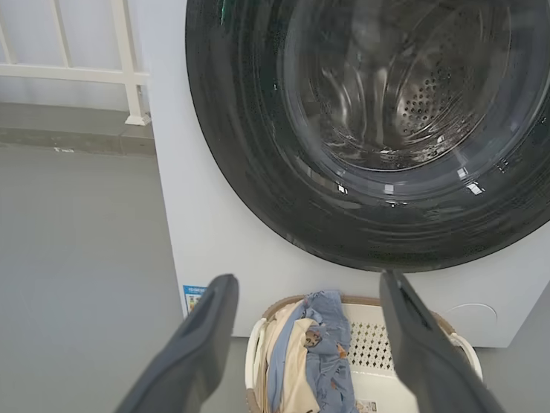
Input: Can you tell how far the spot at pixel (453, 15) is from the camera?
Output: It's roughly 39.1 centimetres from the lens.
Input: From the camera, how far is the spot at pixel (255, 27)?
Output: It's 37.6 centimetres away.
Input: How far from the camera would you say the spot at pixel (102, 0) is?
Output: 115.3 centimetres, roughly.
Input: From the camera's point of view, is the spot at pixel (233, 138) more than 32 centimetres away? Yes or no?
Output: yes
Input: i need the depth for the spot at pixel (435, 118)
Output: About 45.6 centimetres from the camera.
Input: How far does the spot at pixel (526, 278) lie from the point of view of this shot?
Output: The camera is 52.6 centimetres from the spot at pixel (526, 278).
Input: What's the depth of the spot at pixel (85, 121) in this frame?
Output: Around 134.1 centimetres.
